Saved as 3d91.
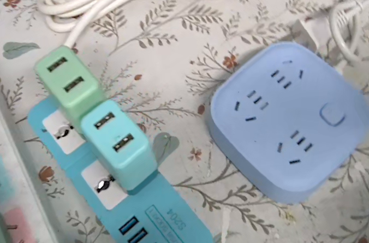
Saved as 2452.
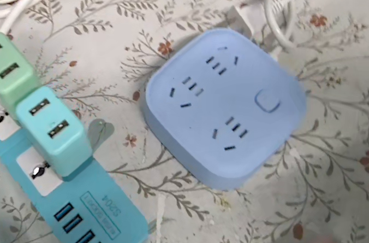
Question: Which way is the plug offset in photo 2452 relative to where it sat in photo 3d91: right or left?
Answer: left

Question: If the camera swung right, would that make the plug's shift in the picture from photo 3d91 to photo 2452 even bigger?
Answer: yes

